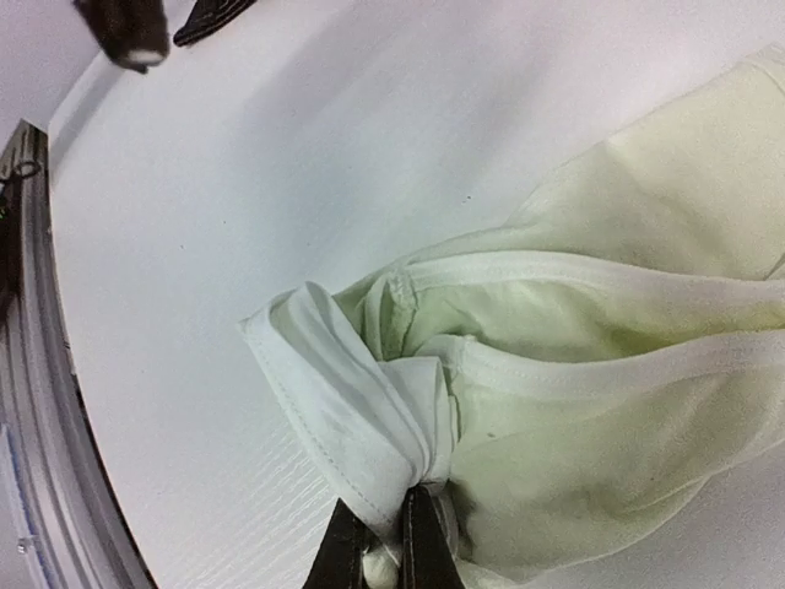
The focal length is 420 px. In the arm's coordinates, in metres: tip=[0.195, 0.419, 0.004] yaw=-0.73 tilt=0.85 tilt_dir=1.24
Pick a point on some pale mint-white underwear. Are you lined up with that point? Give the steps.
Pale mint-white underwear: at (590, 368)
Spot straight below the gripper: (381, 510)
Error right in the image ~ 0.051 m
Error up in the image ~ 0.030 m
Image right, in the arm's axes = (cos(yaw), sin(yaw)) = (cos(-0.73), sin(-0.73)) = (0.745, -0.667)
Image up, in the arm's axes = (-sin(yaw), cos(yaw)) = (0.667, 0.745)
Move = error right * image right + error up * image up = 0.051 * (0.745, -0.667) + 0.030 * (0.667, 0.745) = (0.058, -0.012) m
New position = tip + move = (0.195, 0.419) + (0.058, -0.012) = (0.253, 0.407) m
Length of the move = sqrt(0.058**2 + (-0.012)**2) = 0.059 m
Lined up (within 0.02 m)? 0.059 >= 0.02, so no
